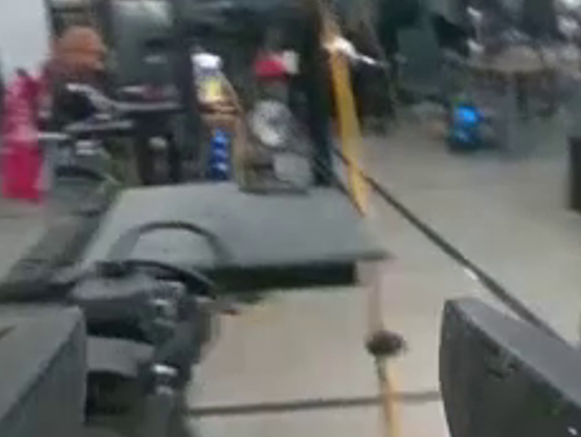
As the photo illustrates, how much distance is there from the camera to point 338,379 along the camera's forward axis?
3.114 m

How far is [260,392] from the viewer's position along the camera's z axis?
305.0cm

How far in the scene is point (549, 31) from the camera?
19.312 ft

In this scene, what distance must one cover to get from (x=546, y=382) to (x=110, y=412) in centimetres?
49.5

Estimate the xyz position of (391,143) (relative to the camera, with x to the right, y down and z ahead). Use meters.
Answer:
(0.807, -0.619, 6.884)

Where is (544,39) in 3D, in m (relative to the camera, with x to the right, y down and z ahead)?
(1.737, -1.248, 5.905)

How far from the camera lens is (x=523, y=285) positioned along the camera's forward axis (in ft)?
12.903

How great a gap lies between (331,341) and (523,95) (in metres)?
3.374

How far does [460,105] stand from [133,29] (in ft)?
9.957

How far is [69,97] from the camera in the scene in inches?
178.55

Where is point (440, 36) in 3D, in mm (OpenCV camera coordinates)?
(1059, -1315, 6064)

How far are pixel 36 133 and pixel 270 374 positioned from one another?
2.430 metres

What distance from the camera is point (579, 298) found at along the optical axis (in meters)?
3.766

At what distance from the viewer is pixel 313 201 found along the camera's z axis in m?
1.524

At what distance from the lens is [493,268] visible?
4191mm

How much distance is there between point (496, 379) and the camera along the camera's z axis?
0.094 meters

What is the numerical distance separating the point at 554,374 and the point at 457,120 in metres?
6.309
